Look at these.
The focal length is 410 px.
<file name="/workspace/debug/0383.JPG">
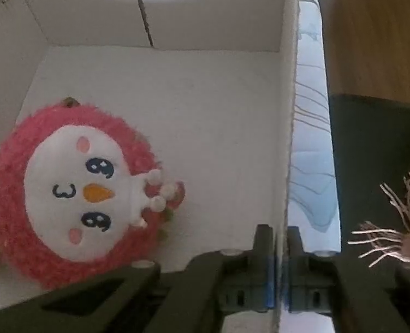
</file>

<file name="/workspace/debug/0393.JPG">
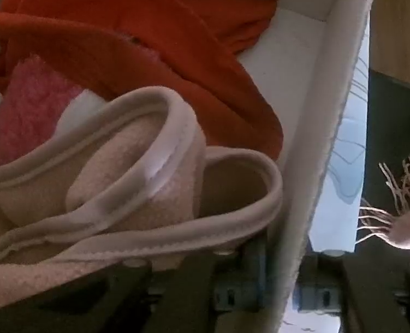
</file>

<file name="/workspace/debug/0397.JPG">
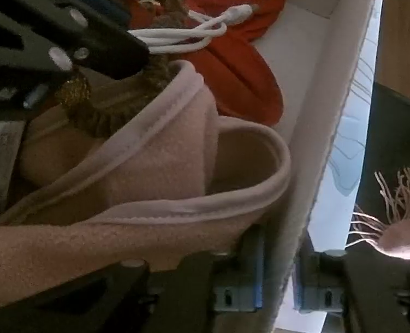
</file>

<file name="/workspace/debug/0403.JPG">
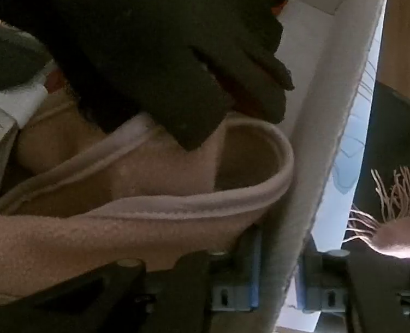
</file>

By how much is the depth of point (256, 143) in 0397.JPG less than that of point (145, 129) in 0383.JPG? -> 12.3 centimetres
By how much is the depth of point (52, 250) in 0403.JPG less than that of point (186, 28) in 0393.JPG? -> 7.0 centimetres
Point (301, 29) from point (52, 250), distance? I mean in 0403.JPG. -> about 20.7 centimetres
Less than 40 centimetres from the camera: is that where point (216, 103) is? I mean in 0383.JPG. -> yes
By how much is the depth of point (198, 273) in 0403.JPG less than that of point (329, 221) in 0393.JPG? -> 13.3 centimetres
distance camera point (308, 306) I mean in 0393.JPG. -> about 9.1 centimetres
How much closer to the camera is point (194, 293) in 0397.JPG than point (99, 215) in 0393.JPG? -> 3.2 centimetres
